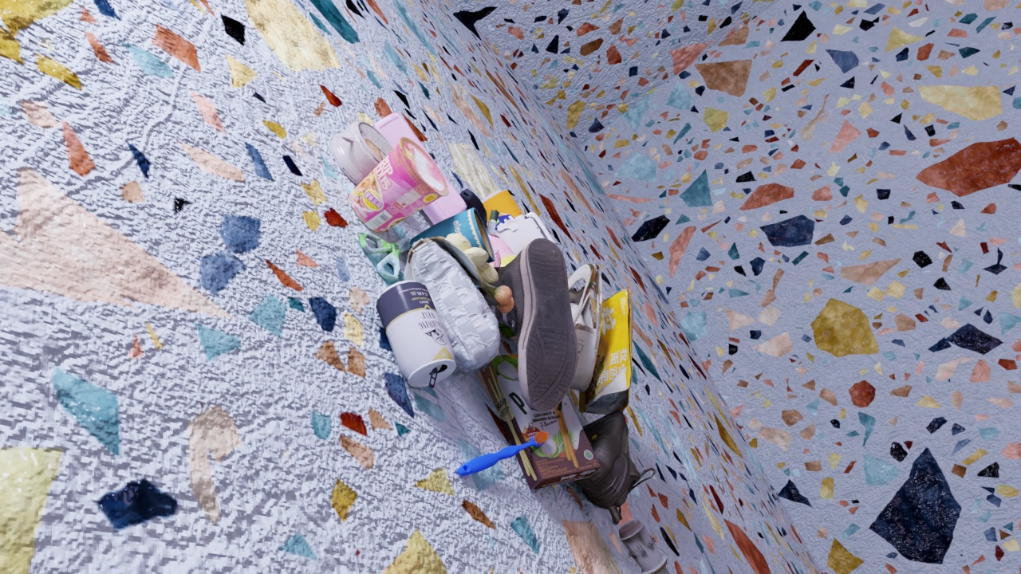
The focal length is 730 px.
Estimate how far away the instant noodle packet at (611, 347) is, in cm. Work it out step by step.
Edge pixels: (619, 290), (604, 415)
Actual size ≈ 20.4 cm
Apparent size = √((619 - 604)² + (415 - 290)²) = 126 px
Distance = focal length · actual size / apparent size = 730 · 20.4 / 126 = 118.2 cm
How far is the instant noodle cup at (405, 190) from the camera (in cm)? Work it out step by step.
Edge pixels: (365, 225), (432, 158)
Actual size ≈ 12.9 cm
Apparent size = √((432 - 365)² + (225 - 158)²) = 95 px
Distance = focal length · actual size / apparent size = 730 · 12.9 / 95 = 99.1 cm
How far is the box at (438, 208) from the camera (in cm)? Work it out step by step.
Edge pixels: (384, 116), (451, 216)
Actual size ≈ 20.1 cm
Apparent size = √((451 - 384)² + (216 - 116)²) = 120 px
Distance = focal length · actual size / apparent size = 730 · 20.1 / 120 = 122.3 cm
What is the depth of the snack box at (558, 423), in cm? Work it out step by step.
Edge pixels: (512, 354), (567, 482)
Actual size ≈ 19.1 cm
Apparent size = √((567 - 512)² + (482 - 354)²) = 139 px
Distance = focal length · actual size / apparent size = 730 · 19.1 / 139 = 100.3 cm
